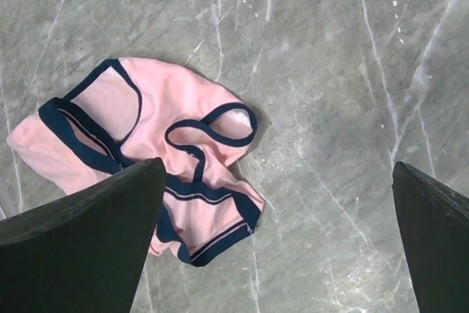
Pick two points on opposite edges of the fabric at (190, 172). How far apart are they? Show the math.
Physical span ≈ 20.8 cm
Edge pixels: (72, 90), (258, 219)
Apparent span = √((258 - 72)² + (219 - 90)²) = 226 px
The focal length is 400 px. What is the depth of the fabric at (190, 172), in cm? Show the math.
Distance from the camera = focal length · physical span / apparent span = 400 · 20.8 / 226 = 36.8 cm
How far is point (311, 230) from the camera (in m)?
0.33
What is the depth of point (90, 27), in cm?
36.3
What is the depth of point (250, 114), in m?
0.32
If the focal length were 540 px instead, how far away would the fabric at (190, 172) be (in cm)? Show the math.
Distance from the camera = focal length · physical span / apparent span = 540 · 20.8 / 226 = 49.7 cm
